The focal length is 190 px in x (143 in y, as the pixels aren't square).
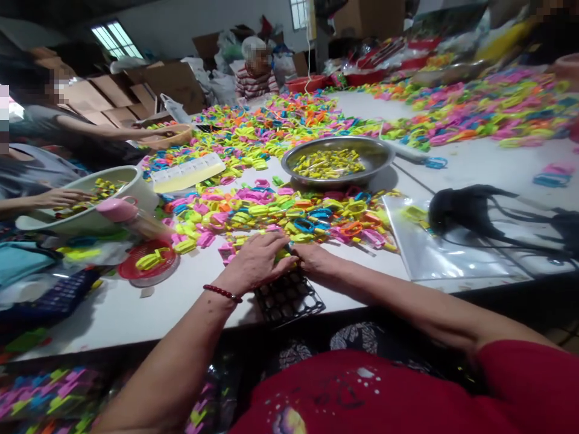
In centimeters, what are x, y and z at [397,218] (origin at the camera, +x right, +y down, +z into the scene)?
(26.6, 0.7, 46.9)

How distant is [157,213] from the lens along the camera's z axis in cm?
64.8

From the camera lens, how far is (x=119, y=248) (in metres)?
0.527

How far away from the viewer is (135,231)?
20.84 inches

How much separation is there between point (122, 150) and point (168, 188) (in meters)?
0.923

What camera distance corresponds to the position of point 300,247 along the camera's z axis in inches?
16.21

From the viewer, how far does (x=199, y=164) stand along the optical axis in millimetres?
834

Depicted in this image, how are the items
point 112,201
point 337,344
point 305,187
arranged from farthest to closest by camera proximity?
1. point 305,187
2. point 112,201
3. point 337,344

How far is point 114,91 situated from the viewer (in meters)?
3.211

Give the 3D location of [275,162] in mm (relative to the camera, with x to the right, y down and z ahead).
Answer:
(-65, -333, 864)

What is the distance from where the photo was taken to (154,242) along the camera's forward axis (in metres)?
0.564

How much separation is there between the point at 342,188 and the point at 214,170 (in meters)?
0.540

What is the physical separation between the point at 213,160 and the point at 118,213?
0.507 metres

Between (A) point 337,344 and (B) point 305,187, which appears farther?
(B) point 305,187

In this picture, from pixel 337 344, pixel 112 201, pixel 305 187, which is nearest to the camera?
pixel 337 344

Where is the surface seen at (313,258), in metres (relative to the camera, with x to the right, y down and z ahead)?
(0.049, 0.109, 0.380)

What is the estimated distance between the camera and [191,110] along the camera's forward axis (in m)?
2.539

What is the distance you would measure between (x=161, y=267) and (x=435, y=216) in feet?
2.277

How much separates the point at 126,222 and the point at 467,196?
2.613 feet

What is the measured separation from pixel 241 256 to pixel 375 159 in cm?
63.0

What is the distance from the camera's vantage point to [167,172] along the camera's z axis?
82.7 centimetres

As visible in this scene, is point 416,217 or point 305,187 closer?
point 416,217
